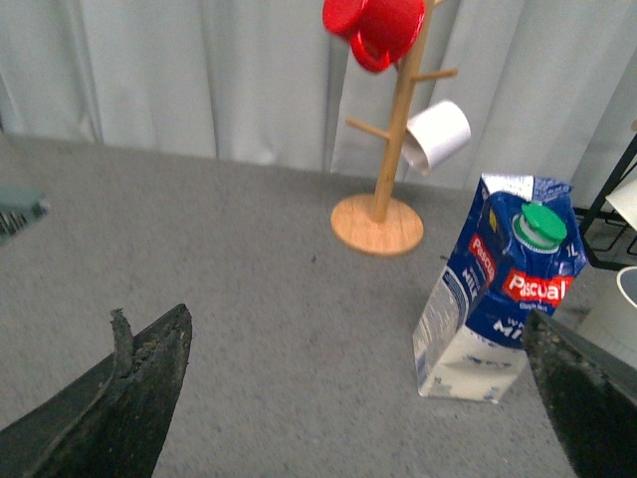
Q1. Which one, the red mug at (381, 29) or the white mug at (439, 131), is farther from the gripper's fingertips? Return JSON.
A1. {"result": "white mug"}

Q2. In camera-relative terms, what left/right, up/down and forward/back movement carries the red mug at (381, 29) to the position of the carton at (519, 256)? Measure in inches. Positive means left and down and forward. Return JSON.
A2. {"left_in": -2.8, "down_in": 7.9, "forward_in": -4.1}

